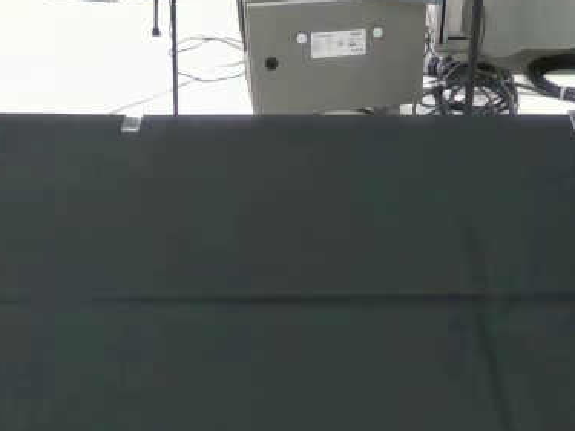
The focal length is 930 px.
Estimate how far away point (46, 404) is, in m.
0.69
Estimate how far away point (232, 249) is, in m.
0.85
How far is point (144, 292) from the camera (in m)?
0.80
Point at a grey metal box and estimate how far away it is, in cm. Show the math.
Pixel: (327, 39)
Edge pixels: (244, 41), (423, 41)
Apparent size = 423 - 244 = 179 px
Actual size ≈ 41.3 cm
Distance from the camera = focal length * actual size / apparent size = 930 * 41.3 / 179 = 214.6 cm
